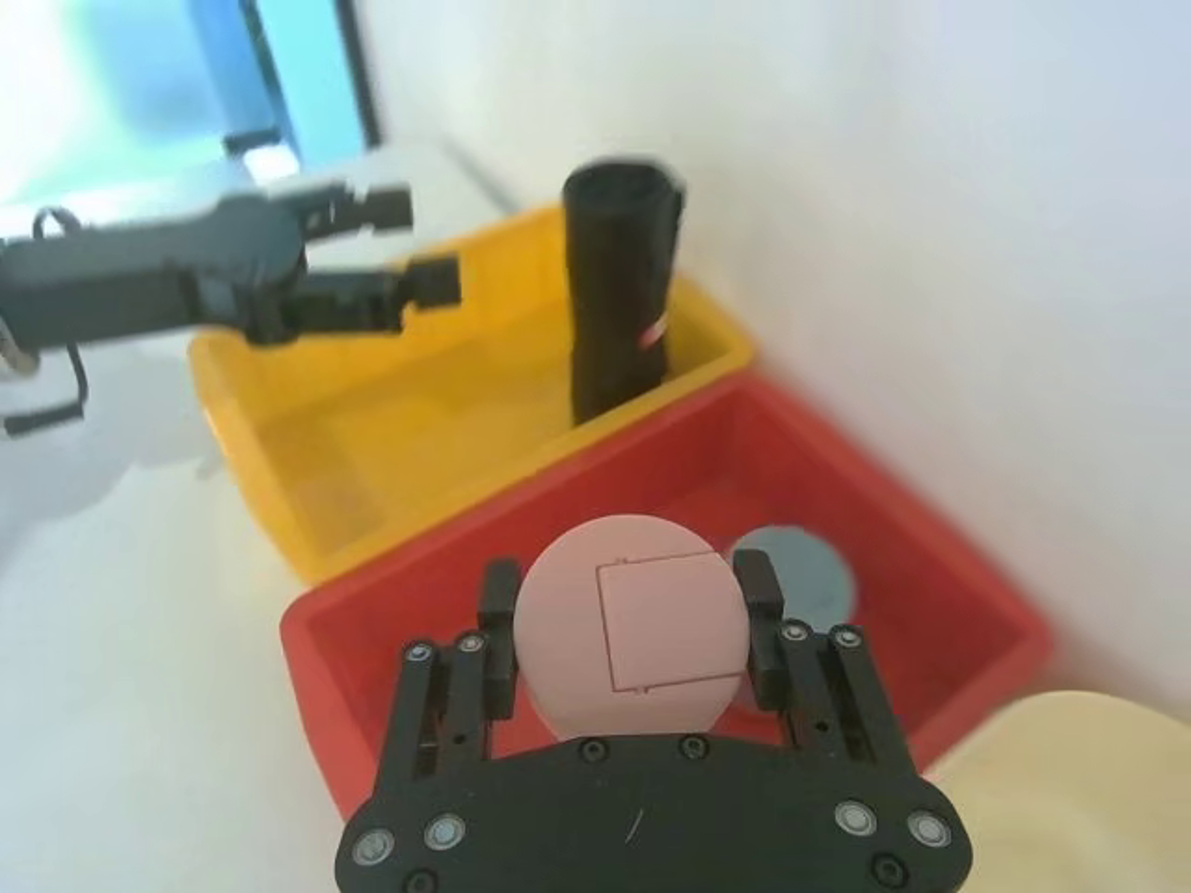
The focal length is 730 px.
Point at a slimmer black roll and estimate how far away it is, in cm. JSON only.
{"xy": [622, 203], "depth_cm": 28.8}
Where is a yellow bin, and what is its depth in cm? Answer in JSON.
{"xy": [358, 441], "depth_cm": 41.4}
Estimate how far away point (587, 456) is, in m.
0.323
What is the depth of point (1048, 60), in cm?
20.8
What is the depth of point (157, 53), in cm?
180.4
